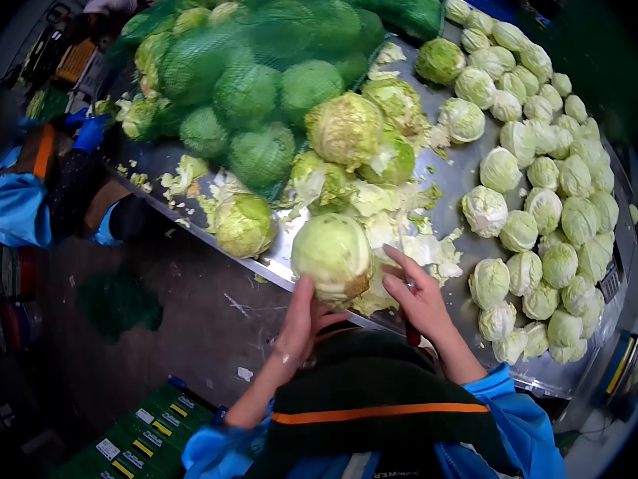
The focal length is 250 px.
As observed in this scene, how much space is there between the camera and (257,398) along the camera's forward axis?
0.868 ft

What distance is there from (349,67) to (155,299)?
1.711 metres

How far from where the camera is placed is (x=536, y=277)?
38.9cm

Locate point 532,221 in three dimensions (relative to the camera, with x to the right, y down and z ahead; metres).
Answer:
(0.489, -0.038, 0.401)

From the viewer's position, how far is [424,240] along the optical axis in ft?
1.596

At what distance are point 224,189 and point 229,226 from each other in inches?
4.84

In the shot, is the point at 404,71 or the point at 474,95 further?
the point at 404,71

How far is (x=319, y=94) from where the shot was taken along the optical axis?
0.355 meters

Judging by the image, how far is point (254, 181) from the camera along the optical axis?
1.384 feet

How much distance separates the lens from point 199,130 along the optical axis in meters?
0.362

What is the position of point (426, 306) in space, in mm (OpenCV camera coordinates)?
(128, 81, 267)

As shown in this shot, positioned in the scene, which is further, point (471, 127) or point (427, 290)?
point (471, 127)

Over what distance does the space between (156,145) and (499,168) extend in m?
0.832

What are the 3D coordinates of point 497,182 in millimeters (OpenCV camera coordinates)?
(391, -122, 423)

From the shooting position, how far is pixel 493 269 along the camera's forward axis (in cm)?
41.4

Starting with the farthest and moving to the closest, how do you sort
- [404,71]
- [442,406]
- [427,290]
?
[404,71]
[427,290]
[442,406]

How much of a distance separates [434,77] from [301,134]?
37.0cm

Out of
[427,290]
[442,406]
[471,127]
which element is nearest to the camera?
[442,406]

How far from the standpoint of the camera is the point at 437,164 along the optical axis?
49.9 cm

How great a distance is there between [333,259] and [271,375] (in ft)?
0.550

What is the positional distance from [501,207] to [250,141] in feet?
1.644

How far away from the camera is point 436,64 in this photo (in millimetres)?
405
